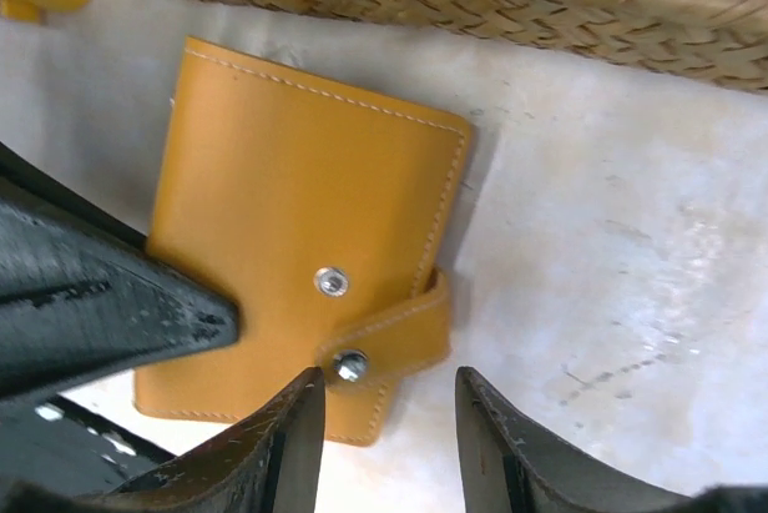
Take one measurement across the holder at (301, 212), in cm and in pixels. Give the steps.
Actual size ≈ 8.2 cm
Edge pixels: (149, 224), (450, 289)
Size in the image = √((450 - 149)² + (289 - 224)²) = 308 px
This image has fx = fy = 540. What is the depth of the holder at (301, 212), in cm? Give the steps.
Depth = focal length × actual size / size in the image = 540 × 8.2 / 308 = 14.4 cm
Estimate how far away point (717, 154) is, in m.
0.14
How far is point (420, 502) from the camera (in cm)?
18.2
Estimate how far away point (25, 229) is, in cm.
12.2
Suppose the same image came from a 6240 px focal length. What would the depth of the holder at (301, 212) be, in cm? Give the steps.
Depth = focal length × actual size / size in the image = 6240 × 8.2 / 308 = 166.1 cm
